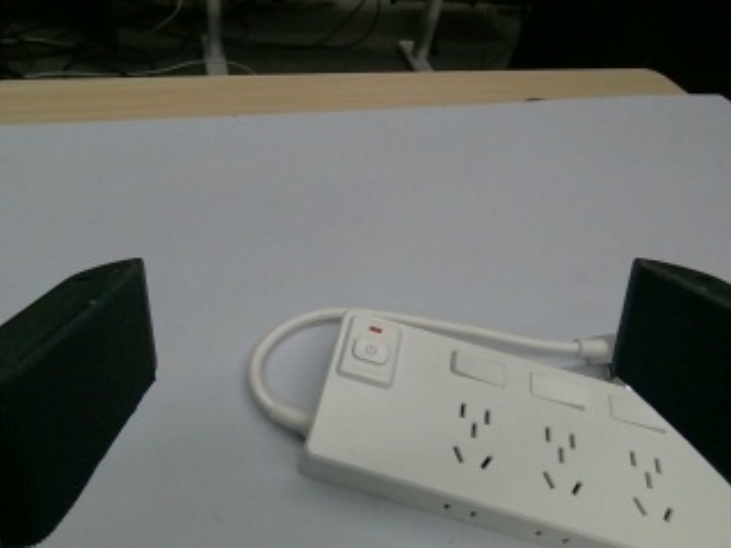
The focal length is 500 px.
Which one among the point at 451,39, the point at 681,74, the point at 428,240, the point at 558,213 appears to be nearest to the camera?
the point at 428,240

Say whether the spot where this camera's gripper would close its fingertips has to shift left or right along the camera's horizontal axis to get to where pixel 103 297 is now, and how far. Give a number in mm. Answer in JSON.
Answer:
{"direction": "left", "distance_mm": 48}

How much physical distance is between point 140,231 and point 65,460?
0.279 m

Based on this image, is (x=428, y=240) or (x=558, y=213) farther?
(x=558, y=213)

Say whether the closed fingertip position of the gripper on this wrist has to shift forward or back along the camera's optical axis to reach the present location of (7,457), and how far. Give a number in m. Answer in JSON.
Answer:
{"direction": "back", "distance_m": 0.055}

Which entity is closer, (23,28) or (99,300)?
(99,300)

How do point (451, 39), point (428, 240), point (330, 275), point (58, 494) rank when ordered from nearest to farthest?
point (58, 494), point (330, 275), point (428, 240), point (451, 39)

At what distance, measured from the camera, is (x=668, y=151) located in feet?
1.661

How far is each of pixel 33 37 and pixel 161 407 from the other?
1963 mm

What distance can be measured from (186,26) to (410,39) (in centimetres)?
92.4

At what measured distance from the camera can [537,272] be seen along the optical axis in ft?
1.182

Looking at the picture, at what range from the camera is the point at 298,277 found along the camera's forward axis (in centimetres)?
31.9

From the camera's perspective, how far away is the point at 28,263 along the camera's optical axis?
0.289 meters

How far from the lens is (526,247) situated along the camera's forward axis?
37.5cm

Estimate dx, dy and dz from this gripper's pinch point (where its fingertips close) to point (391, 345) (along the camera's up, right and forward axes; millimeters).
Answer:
(-36, 7, 154)

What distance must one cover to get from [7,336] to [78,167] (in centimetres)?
33.2

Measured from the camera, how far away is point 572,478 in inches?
9.36

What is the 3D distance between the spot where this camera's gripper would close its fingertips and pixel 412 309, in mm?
209

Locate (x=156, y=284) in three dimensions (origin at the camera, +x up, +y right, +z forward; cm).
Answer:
(-0.6, -12.6, 29.6)

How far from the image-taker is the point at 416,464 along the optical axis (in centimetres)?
22.9

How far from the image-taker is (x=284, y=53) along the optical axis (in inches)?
75.21

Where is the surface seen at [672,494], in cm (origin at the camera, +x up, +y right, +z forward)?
(-10.7, 14.9, 24.2)

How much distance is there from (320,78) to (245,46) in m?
1.582

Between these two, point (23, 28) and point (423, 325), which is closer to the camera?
point (423, 325)

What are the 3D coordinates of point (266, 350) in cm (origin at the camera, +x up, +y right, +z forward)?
(-4.2, -5.5, 27.4)

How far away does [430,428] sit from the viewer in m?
0.241

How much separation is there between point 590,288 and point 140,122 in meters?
0.367
